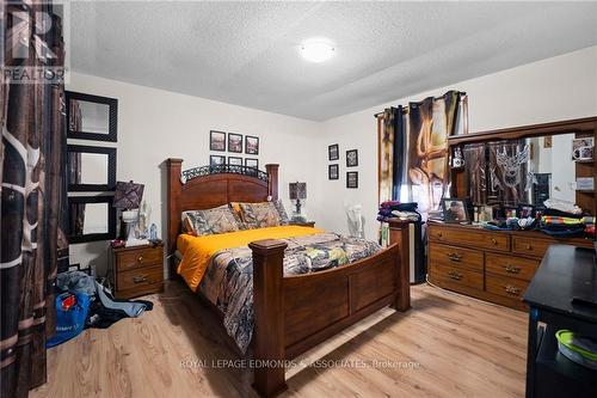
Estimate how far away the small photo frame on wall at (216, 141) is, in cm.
381.4
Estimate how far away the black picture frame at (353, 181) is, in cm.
450.0
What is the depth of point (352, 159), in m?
4.484
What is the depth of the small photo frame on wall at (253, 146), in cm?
416.4
